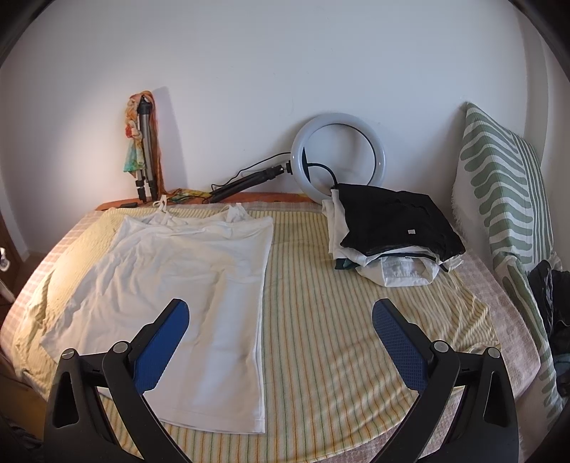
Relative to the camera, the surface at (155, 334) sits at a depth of 70 mm.
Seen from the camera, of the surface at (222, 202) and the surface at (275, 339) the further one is the surface at (222, 202).
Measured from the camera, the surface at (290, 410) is 170 mm away.
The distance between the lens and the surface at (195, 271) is 335 mm.
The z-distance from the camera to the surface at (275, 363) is 218 mm.
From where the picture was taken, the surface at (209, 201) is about 563 mm away.
